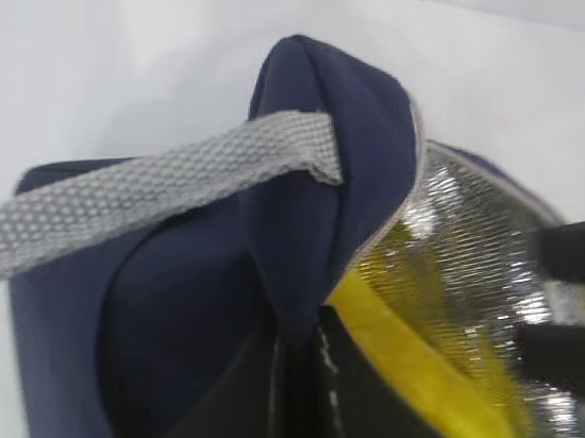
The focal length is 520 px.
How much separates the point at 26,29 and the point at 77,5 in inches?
1.63

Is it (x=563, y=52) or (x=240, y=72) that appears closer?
(x=240, y=72)

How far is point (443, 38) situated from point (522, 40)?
0.378 ft

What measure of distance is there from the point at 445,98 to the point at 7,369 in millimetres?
423

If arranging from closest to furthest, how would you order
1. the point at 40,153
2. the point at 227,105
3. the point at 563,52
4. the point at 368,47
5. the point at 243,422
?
the point at 243,422 → the point at 40,153 → the point at 227,105 → the point at 368,47 → the point at 563,52

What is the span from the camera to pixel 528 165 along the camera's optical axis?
52.0cm

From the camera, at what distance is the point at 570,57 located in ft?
1.994

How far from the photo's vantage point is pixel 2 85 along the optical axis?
0.338 m

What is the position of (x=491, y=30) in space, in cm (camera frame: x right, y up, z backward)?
(21.6, 20.5, -56.8)

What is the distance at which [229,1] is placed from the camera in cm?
43.7

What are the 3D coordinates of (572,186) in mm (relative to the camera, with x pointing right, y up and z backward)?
(284, 33, -536)

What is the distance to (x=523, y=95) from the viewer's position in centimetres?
55.4

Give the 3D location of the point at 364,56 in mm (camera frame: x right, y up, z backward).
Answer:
(66, 149, -480)

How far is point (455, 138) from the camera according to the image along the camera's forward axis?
0.494m

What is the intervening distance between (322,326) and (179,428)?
1.54 inches

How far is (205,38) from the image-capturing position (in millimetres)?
416

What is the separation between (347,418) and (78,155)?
31.7 centimetres

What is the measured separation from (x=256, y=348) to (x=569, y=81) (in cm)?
61.5

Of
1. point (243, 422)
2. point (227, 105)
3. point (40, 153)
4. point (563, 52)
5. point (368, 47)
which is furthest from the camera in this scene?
point (563, 52)

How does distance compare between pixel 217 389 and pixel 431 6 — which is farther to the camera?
pixel 431 6

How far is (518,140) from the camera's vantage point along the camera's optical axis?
527mm

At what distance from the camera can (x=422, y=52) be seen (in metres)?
0.515

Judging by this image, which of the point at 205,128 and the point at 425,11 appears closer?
the point at 205,128
